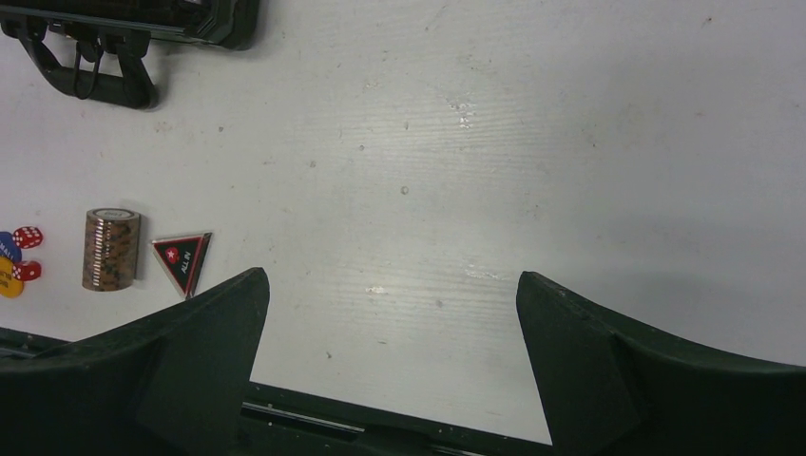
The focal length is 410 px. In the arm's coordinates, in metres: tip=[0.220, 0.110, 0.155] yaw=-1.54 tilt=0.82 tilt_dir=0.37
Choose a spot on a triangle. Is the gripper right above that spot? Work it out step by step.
Triangle: pixel (180, 252)
Going straight down, the gripper lands at: (465, 232)
Offset right in the image ≈ -0.255 m
Offset up in the image ≈ -0.029 m
Image right, in the arm's axes = (cos(yaw), sin(yaw)) = (cos(-1.54), sin(-1.54)) = (0.031, -1.000)
Image up, in the arm's axes = (-sin(yaw), cos(yaw)) = (1.000, 0.031)
Move = offset right * image right + offset up * image up = -0.255 * (0.031, -1.000) + (-0.029) * (1.000, 0.031) = (-0.037, 0.254) m
Goal = tip + move = (0.220, 0.110) + (-0.037, 0.254) = (0.183, 0.364) m
Distance to move = sqrt((-0.037)^2 + 0.254^2) = 0.257 m
Lined up (within 0.02 m)? 0.257 >= 0.02, so no
